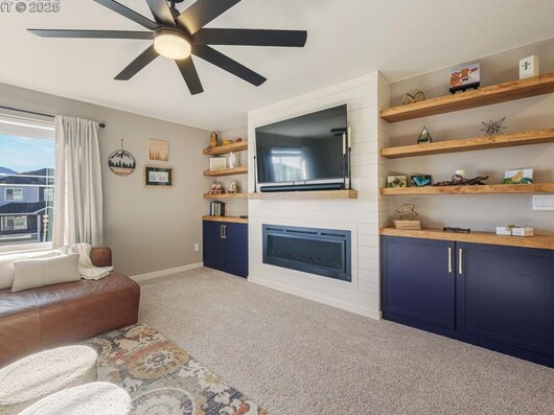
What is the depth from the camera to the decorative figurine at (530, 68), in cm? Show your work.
Edges: (529, 56), (529, 78)
Real size across the view ~ 17.6 cm
Size in pixels = 78 - 56 = 22 px
Focal length ~ 270 px
Depth = focal length * real size / size in pixels = 270 * 17.6 / 22 = 216.0 cm
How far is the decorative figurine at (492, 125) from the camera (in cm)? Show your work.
Edges: (481, 129), (505, 124)
Real size across the view ~ 22.3 cm
Size in pixels = sqrt((505 - 481)**2 + (129 - 124)**2) = 25 px
Depth = focal length * real size / size in pixels = 270 * 22.3 / 25 = 240.8 cm
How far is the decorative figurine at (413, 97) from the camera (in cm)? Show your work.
Edges: (402, 100), (425, 95)
Real size across the view ~ 24.8 cm
Size in pixels = sqrt((425 - 402)**2 + (100 - 95)**2) = 24 px
Depth = focal length * real size / size in pixels = 270 * 24.8 / 24 = 279.0 cm
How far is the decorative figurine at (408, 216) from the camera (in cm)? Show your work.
Edges: (393, 221), (420, 221)
Real size across the view ~ 29.9 cm
Size in pixels = 420 - 393 = 27 px
Depth = focal length * real size / size in pixels = 270 * 29.9 / 27 = 299.0 cm
